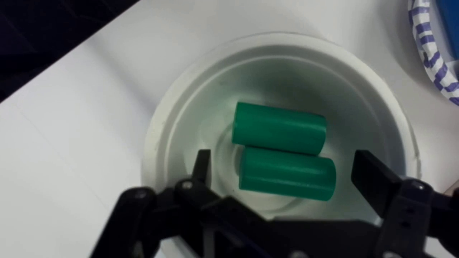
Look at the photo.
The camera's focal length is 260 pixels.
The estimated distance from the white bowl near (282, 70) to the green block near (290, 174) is 6.8 cm.
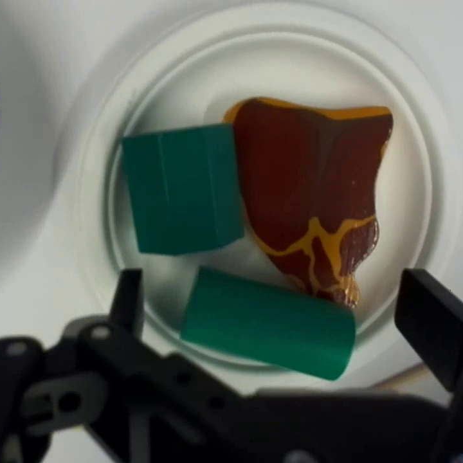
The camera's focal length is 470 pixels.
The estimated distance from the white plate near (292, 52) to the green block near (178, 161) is 6.6 cm.
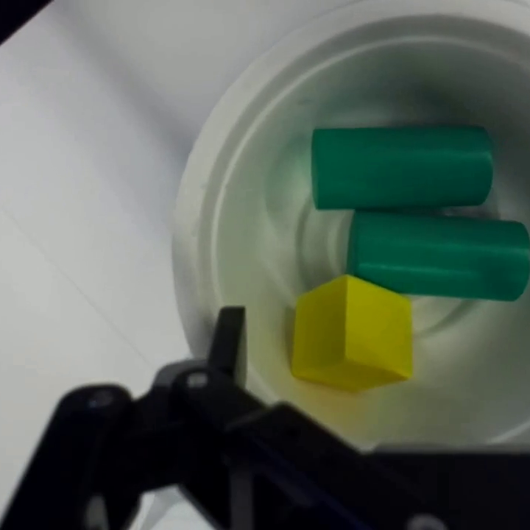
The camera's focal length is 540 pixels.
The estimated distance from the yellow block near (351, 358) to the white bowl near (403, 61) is 9.7 cm.
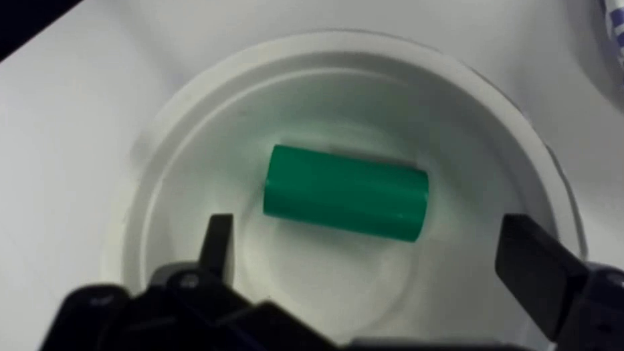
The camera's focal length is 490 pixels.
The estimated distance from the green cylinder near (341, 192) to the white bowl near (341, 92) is 3.9 cm.
